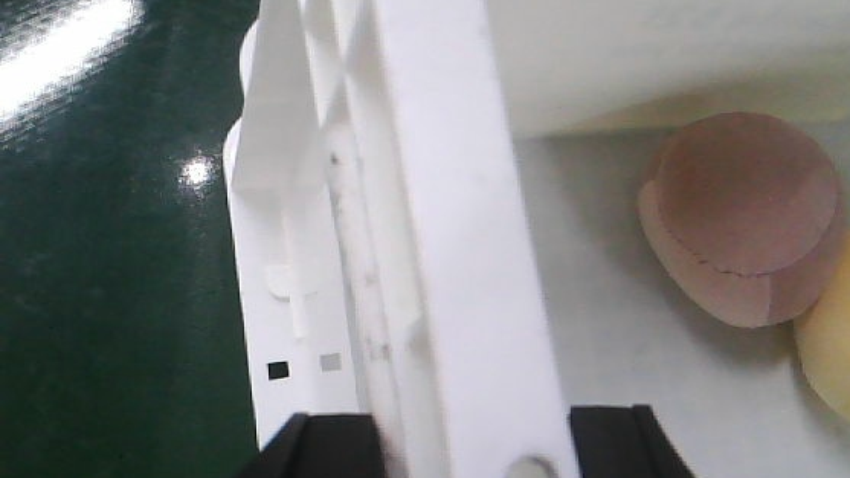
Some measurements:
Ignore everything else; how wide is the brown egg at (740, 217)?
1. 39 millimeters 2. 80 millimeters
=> 2
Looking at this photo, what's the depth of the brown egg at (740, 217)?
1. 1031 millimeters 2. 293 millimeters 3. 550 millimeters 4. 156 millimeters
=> 2
